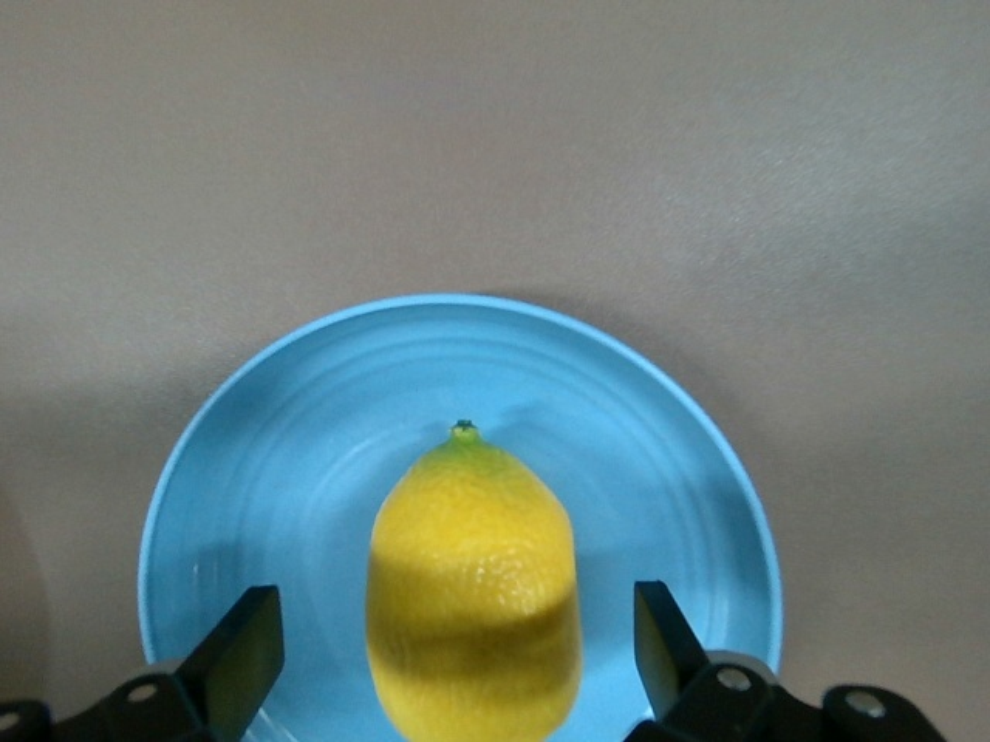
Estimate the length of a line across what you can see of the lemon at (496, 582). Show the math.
Actual span ≈ 5.4 cm
Edge pixels: (367, 582), (577, 582)
Apparent span = 577 − 367 = 210 px
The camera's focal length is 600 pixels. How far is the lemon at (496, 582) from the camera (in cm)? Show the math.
Distance from the camera = focal length × actual span ÷ apparent span = 600 × 5.4 ÷ 210 = 15.4 cm
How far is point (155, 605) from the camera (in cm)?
19.0
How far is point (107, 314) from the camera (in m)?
0.208
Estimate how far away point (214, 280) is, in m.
0.204
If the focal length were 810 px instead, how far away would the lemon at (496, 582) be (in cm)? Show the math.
Distance from the camera = focal length × actual span ÷ apparent span = 810 × 5.4 ÷ 210 = 20.8 cm
